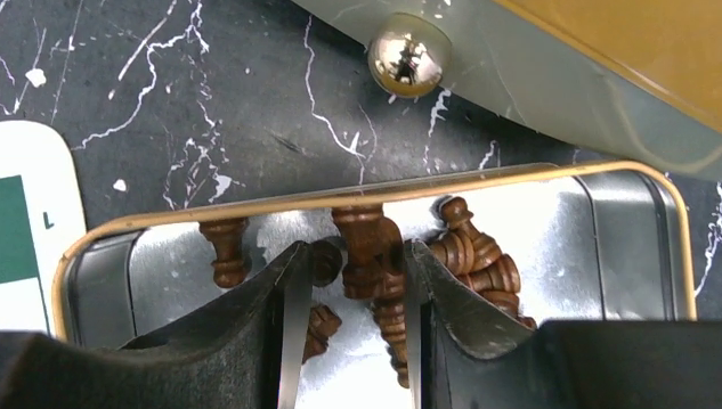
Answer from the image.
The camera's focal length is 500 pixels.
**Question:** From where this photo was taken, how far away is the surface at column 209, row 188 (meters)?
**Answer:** 0.19

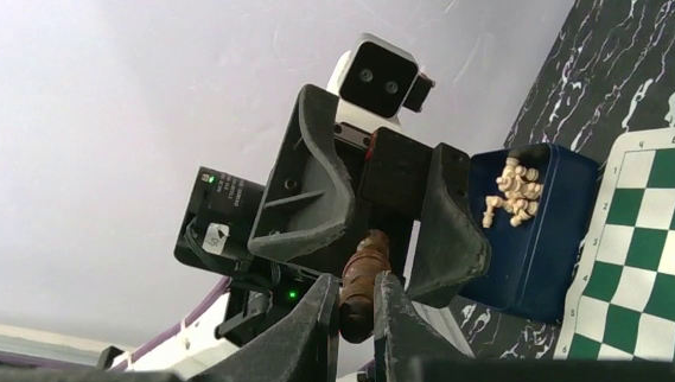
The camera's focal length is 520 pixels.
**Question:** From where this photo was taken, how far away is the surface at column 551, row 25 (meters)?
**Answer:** 0.70

